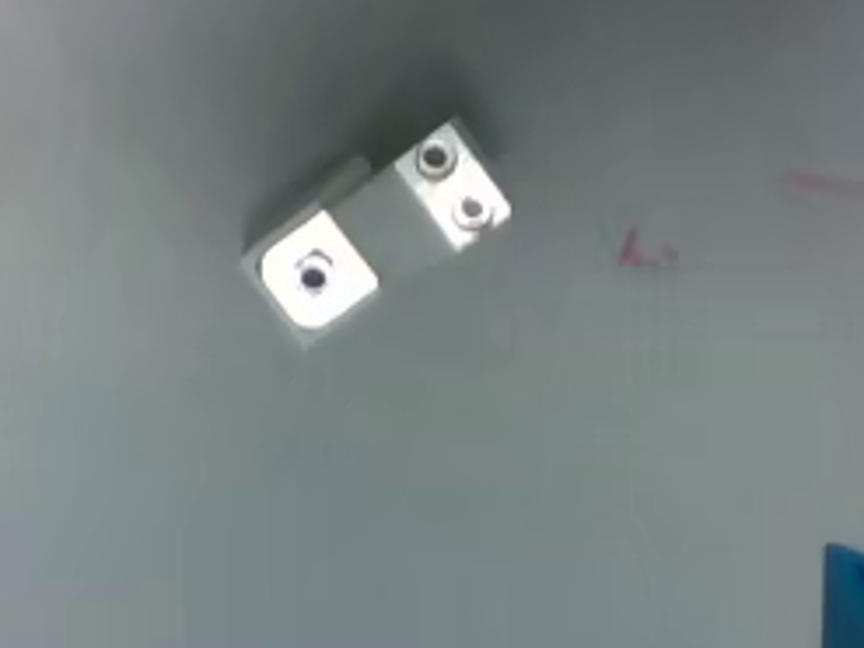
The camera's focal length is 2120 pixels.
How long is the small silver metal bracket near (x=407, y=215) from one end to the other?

Approx. 5 centimetres

